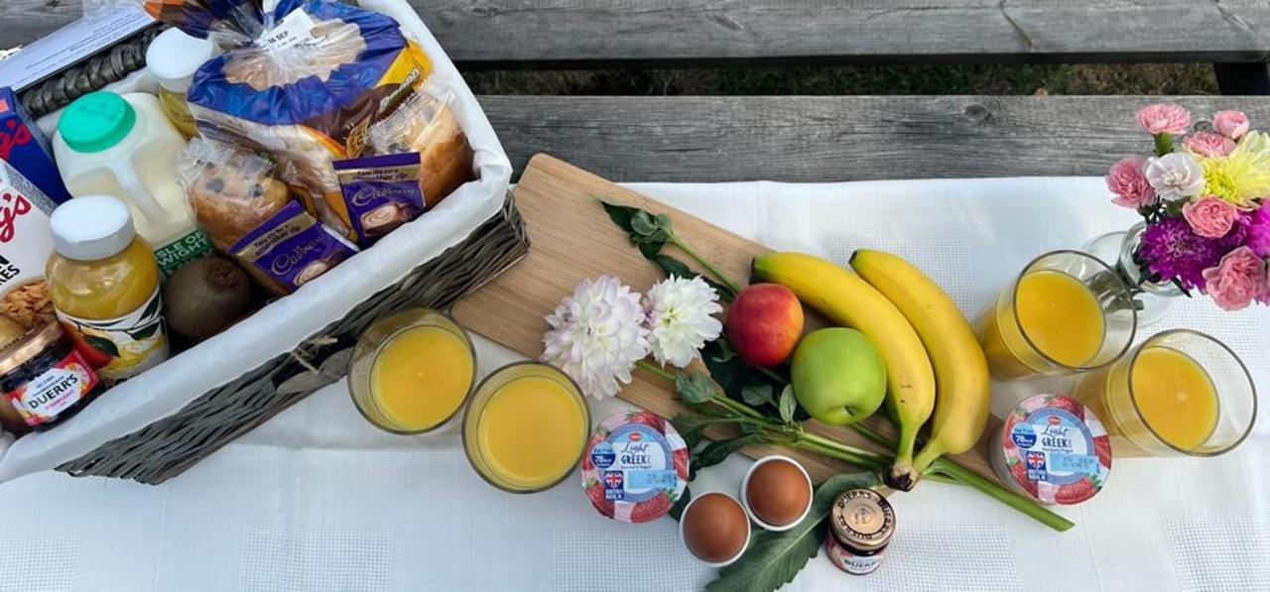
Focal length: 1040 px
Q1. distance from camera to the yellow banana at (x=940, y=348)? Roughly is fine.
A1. 727 mm

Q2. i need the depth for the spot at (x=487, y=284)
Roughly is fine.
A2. 773 mm

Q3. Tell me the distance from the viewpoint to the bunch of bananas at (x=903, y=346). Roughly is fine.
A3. 715 mm

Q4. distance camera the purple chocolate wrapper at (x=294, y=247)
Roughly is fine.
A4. 622 mm

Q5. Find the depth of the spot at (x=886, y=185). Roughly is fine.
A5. 807 mm

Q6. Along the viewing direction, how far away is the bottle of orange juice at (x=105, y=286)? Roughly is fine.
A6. 593 mm

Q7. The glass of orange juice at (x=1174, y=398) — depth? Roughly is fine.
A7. 696 mm

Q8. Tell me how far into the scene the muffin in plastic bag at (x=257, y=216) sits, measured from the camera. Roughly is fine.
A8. 631 mm

